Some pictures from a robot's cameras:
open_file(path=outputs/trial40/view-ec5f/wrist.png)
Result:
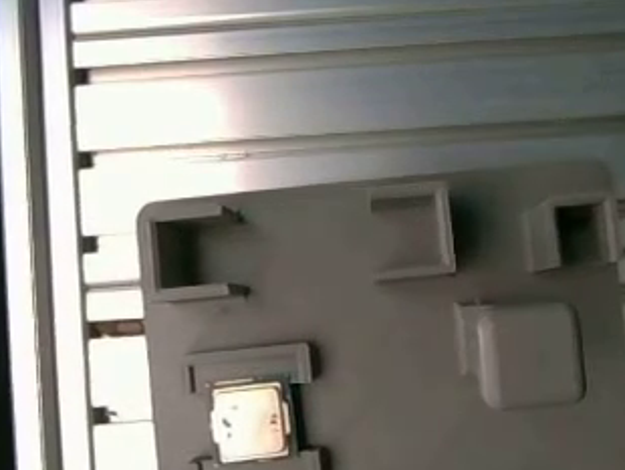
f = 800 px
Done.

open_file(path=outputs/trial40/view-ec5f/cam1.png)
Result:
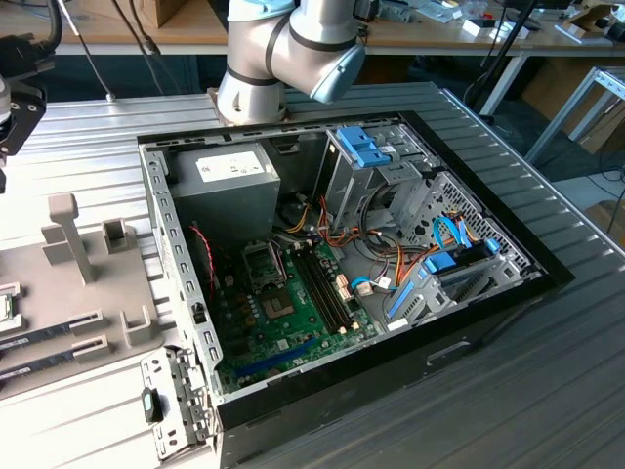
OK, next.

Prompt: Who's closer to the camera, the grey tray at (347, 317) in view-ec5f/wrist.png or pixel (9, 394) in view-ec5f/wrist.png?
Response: the grey tray at (347, 317) in view-ec5f/wrist.png

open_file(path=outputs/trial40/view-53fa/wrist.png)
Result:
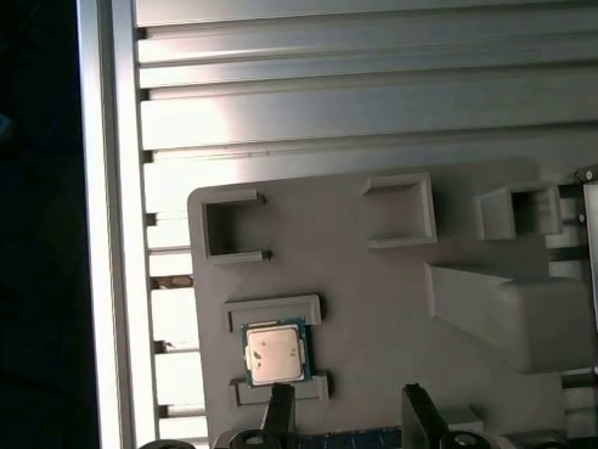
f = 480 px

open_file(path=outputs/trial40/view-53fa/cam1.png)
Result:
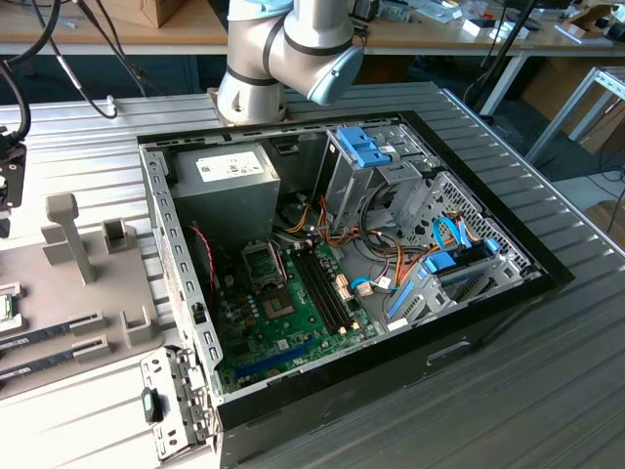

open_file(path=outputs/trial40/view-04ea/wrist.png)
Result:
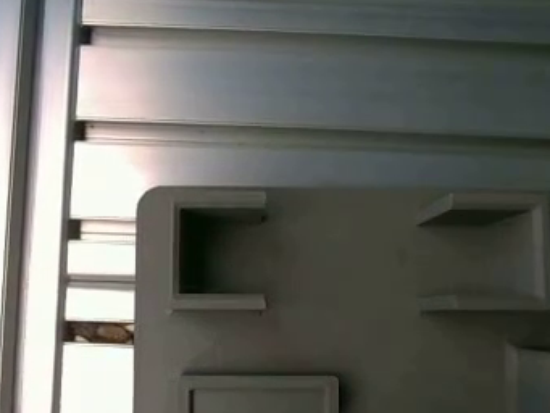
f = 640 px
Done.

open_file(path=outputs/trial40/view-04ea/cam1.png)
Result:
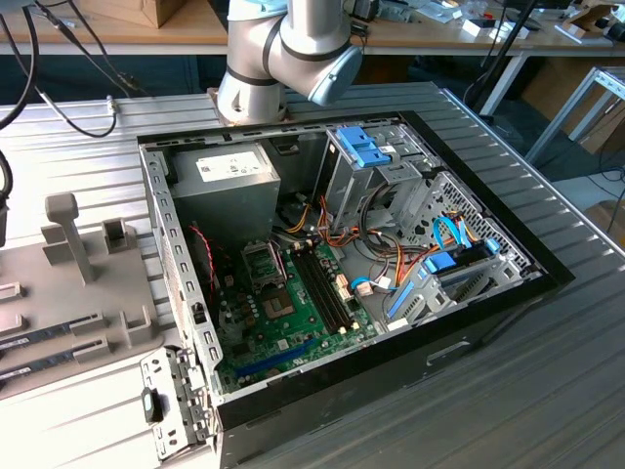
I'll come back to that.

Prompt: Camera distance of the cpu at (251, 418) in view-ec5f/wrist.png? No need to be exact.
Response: approx. 35 centimetres

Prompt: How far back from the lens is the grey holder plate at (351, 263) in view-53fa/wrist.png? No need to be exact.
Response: approx. 29 centimetres

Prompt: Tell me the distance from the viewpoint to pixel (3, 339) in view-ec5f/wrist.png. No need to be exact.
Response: approx. 121 centimetres

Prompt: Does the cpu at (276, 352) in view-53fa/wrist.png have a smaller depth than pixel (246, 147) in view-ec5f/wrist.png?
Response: yes

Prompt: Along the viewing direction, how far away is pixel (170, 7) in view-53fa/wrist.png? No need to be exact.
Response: approx. 31 centimetres

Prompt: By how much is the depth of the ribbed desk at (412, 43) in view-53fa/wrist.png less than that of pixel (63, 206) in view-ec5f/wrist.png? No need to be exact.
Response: 8 centimetres

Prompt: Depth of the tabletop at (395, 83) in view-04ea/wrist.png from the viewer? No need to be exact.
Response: approx. 27 centimetres

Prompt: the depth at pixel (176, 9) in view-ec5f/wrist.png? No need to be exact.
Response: approx. 39 centimetres

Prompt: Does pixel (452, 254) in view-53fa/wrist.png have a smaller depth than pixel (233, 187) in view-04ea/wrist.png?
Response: no

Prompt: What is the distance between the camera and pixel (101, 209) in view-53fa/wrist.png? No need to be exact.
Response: approx. 30 centimetres

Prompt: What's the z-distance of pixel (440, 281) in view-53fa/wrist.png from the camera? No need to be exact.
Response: approx. 27 centimetres

